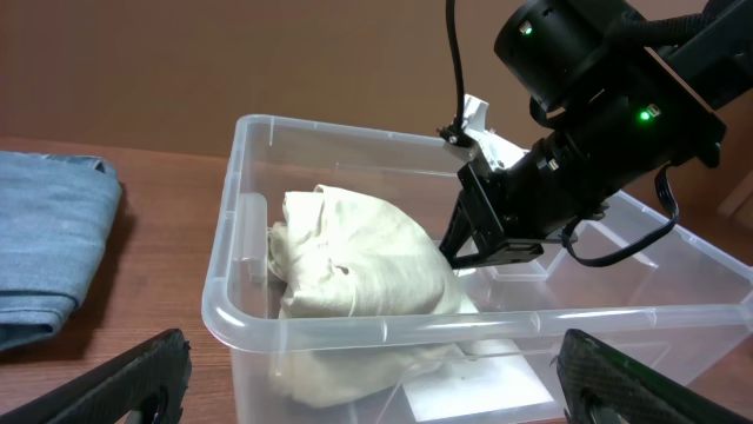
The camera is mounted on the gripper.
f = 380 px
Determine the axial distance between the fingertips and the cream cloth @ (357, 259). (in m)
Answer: 0.154 m.
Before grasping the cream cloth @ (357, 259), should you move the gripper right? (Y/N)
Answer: N.
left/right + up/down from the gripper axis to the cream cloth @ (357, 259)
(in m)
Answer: 0.013 m to the left, 0.074 m down.
